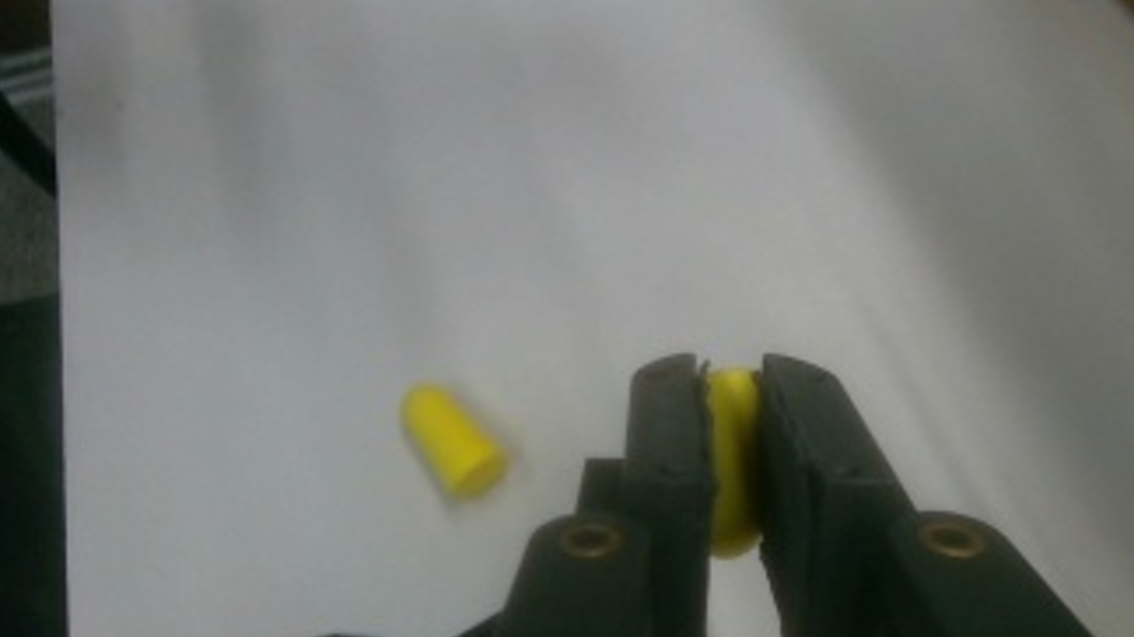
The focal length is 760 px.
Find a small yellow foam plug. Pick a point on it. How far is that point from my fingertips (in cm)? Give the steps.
Where the fingertips would meet: pixel (719, 422), depth ≈ 11.2 cm
Small yellow foam plug: pixel (463, 453), depth ≈ 14.7 cm
Forward = object depth - fingertip depth = 14.7 - 11.2 = 3.5 cm
Right of the fingertips ≈ -4.7 cm
Down from the fingertips ≈ 0.9 cm
Straight-line distance = √(forward² + right² + down²) = √(3.5² + (-4.7)² + 0.9²) = 5.9 cm
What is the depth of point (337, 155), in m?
0.188
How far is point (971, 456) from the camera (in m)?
0.153
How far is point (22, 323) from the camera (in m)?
0.277
